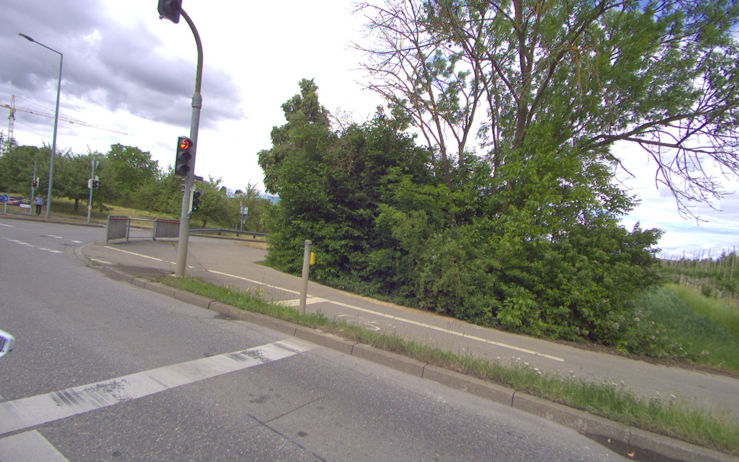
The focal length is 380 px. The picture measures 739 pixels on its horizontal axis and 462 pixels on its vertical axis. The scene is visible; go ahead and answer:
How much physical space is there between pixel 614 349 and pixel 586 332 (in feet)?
2.20

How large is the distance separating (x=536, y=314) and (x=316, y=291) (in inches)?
222

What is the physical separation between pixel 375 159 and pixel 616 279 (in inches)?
290

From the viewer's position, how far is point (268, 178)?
2388 centimetres

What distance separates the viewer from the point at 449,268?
31.6 ft

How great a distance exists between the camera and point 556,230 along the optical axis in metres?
9.43

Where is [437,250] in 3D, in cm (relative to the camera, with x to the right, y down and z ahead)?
(172, 24, 986)

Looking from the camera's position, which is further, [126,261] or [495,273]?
[126,261]

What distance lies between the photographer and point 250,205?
198 feet

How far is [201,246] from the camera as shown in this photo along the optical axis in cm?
1914

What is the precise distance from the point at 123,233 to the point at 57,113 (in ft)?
48.5

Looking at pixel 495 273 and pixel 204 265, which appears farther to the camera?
pixel 204 265

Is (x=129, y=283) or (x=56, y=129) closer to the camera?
(x=129, y=283)

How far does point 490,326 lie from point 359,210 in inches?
210

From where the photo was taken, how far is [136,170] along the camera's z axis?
57.0 meters

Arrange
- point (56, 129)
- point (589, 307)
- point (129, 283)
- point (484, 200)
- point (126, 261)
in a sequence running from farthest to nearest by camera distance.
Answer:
point (56, 129)
point (484, 200)
point (126, 261)
point (589, 307)
point (129, 283)

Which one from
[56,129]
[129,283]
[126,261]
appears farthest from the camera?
[56,129]

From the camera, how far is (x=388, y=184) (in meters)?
12.9

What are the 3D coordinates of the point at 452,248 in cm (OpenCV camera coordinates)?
(203, 18, 950)

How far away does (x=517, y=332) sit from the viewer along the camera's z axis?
896cm

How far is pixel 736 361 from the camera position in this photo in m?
8.42

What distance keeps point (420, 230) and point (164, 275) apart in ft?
20.4

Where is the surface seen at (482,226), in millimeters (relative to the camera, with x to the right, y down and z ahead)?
(3095, -407, 10613)
